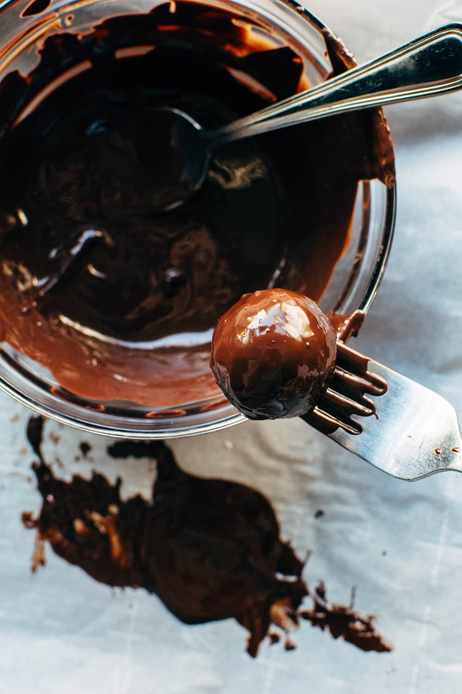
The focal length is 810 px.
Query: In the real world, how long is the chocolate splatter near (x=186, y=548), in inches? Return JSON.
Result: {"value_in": 5.2}
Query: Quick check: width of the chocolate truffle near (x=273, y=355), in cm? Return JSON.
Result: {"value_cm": 3.2}
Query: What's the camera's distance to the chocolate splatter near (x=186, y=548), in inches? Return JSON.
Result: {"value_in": 10.9}
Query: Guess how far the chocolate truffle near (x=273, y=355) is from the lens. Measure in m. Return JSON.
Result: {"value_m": 0.197}
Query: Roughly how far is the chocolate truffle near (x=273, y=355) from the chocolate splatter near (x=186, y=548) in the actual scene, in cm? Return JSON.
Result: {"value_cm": 10.6}
